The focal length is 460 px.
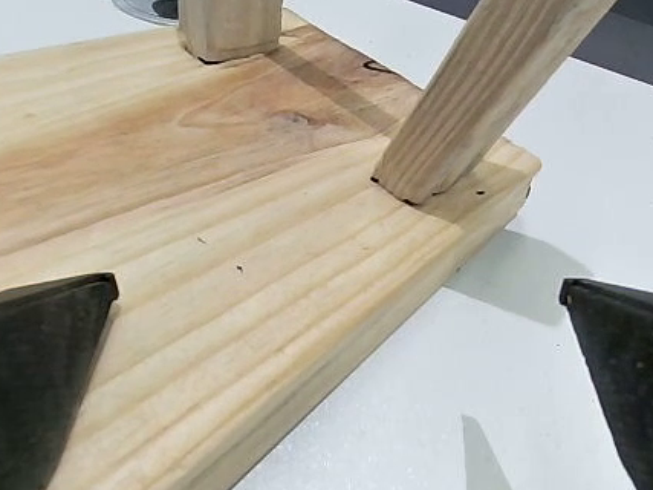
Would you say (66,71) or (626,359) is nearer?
(626,359)

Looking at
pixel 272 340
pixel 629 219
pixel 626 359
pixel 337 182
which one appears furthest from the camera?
pixel 629 219

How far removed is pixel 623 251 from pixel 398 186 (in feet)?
0.37

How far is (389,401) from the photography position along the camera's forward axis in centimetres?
12.4

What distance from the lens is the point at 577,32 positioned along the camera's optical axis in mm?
111

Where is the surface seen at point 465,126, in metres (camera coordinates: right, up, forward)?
(0.038, 0.032, 0.126)

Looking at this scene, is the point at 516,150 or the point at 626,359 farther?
the point at 516,150

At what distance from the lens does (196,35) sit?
179 mm

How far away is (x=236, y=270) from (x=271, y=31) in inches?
4.80

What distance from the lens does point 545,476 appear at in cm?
11.7

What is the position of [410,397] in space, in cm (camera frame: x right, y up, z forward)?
(2.3, -4.2, 12.6)

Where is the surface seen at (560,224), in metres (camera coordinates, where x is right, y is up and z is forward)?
(0.100, 0.009, 0.195)

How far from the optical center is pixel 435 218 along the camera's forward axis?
14.1 cm

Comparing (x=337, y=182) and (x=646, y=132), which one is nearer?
(x=337, y=182)

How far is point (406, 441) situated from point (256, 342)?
4.9 centimetres

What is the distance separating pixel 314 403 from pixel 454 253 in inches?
2.48

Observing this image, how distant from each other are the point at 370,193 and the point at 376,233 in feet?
0.06

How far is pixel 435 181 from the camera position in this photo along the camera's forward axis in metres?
0.14

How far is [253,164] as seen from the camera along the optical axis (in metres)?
0.14

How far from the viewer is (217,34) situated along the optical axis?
179 millimetres

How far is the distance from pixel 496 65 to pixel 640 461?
0.09 meters

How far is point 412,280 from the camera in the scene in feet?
0.41

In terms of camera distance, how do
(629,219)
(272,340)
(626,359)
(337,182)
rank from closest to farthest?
(626,359) < (272,340) < (337,182) < (629,219)
